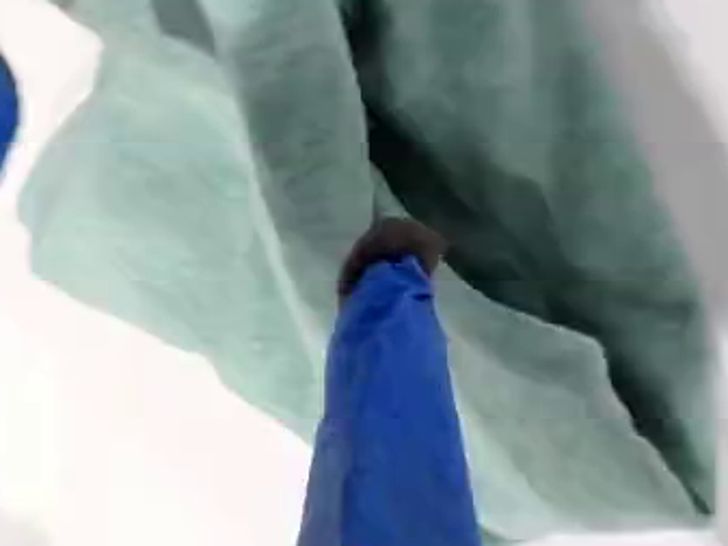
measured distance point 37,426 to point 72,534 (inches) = 2
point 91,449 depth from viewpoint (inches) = 15
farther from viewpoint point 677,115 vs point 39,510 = point 39,510
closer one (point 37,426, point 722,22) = point 722,22
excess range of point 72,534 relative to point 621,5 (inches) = 7
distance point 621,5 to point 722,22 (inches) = 1
